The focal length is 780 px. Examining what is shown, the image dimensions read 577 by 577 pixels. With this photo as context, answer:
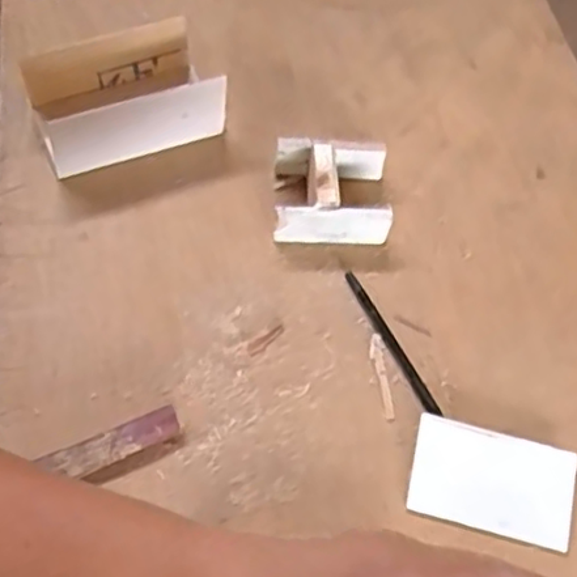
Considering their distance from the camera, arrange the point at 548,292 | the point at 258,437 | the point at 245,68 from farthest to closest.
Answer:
the point at 245,68 > the point at 548,292 > the point at 258,437

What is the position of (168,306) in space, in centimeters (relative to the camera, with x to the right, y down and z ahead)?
(-8.9, 1.3, 57.4)

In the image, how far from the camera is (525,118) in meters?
0.70

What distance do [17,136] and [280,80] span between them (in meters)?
0.23

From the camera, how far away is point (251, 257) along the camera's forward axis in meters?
0.60

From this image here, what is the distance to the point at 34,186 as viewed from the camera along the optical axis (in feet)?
2.02

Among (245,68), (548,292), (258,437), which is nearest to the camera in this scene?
(258,437)

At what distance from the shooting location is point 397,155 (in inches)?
26.03

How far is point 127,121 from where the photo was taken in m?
0.60

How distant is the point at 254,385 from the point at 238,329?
45mm

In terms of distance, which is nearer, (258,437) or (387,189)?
(258,437)

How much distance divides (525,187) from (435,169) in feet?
0.24

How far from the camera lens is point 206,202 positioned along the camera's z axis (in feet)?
2.06

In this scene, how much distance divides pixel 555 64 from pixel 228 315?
40.3 cm

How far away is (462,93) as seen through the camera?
70.5 centimetres

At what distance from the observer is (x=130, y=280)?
58.4cm

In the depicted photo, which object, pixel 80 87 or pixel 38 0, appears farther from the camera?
pixel 38 0

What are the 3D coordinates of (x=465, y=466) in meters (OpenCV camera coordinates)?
(0.115, 0.116, 0.524)

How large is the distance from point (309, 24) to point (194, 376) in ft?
1.20

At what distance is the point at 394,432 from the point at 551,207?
243mm

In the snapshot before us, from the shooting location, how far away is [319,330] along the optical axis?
573 millimetres

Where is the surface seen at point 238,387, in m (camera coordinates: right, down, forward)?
(-0.035, 0.069, 0.545)

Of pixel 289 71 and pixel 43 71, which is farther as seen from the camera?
pixel 289 71
